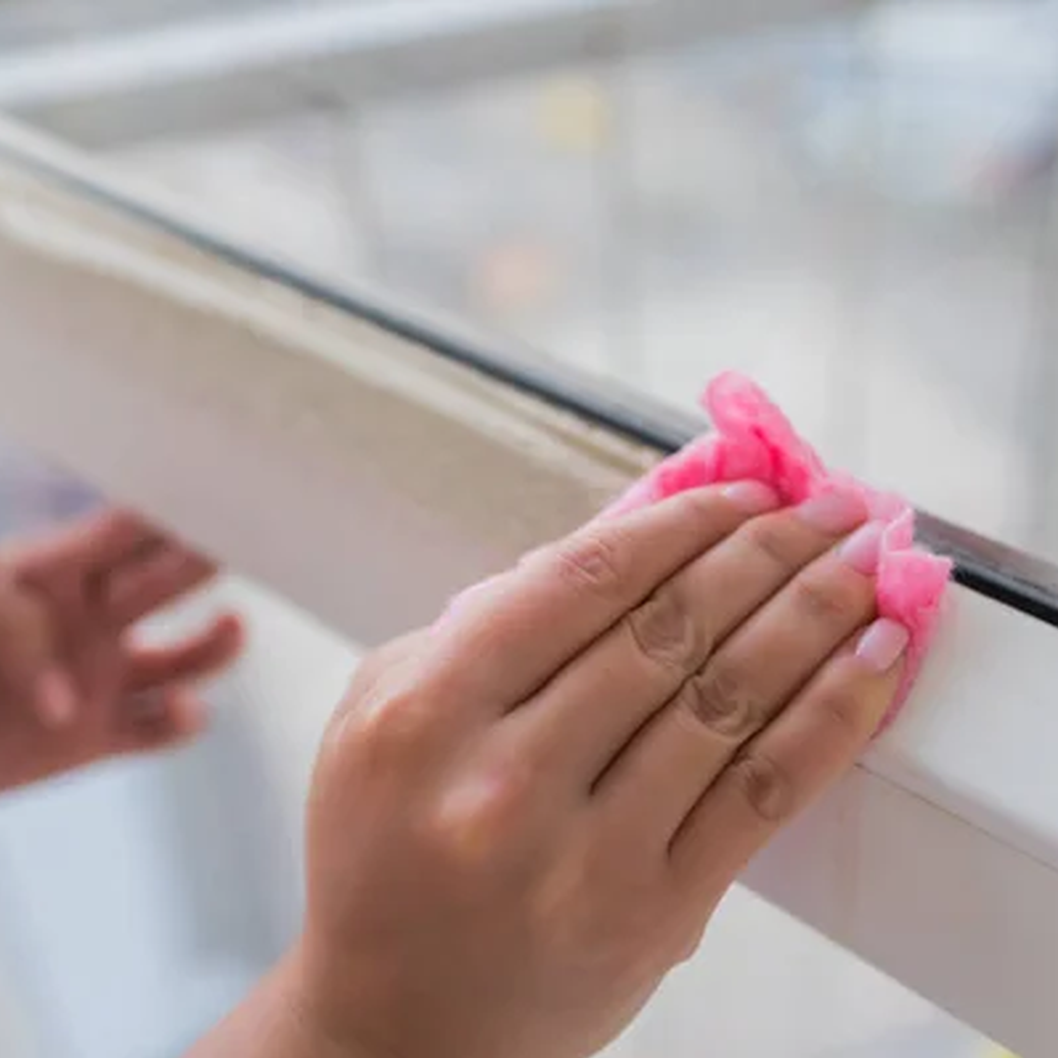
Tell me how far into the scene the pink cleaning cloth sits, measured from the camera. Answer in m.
0.490
